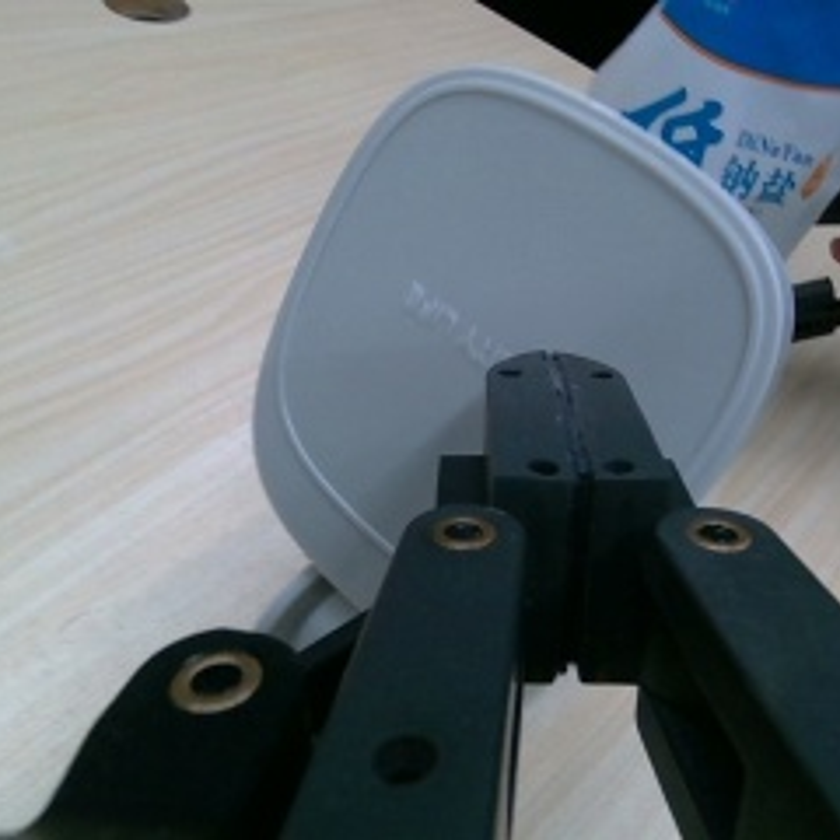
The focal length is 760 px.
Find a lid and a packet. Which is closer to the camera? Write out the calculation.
Lid: pixel (526, 232), depth: about 12.6 cm
Packet: pixel (768, 82), depth: about 24.5 cm
Depths: 12.6 < 24.5
Closer to the camera: lid
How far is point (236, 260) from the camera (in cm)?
32.9
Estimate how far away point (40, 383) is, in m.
0.26
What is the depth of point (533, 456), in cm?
8.9
